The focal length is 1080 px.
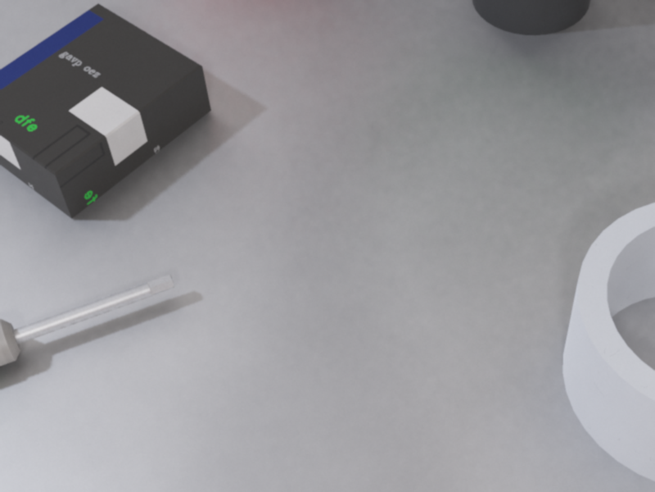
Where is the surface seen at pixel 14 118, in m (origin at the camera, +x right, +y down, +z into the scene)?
(-0.138, -0.056, 0.477)

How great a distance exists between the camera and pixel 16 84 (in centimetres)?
49.1

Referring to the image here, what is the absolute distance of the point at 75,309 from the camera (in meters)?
0.43

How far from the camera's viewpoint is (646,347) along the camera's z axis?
16.46 inches

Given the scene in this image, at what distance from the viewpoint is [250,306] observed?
0.44 meters

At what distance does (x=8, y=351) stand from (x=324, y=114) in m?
0.18

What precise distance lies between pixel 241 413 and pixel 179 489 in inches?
1.47

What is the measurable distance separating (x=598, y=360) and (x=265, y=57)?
24.9cm

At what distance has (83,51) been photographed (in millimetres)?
503

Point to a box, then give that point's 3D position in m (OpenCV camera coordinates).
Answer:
(94, 107), at (-0.103, -0.061, 0.478)

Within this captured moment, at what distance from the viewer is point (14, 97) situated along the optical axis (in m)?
0.49

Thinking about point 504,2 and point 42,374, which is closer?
point 42,374

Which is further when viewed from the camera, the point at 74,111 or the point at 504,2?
the point at 504,2

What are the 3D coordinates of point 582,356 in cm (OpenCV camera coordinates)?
(8.9, 3.9, 37.8)

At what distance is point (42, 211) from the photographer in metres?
0.48

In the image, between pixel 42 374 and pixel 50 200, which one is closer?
pixel 42 374

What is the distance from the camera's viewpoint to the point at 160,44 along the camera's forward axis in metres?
0.50

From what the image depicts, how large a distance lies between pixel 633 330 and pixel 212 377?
0.544 ft
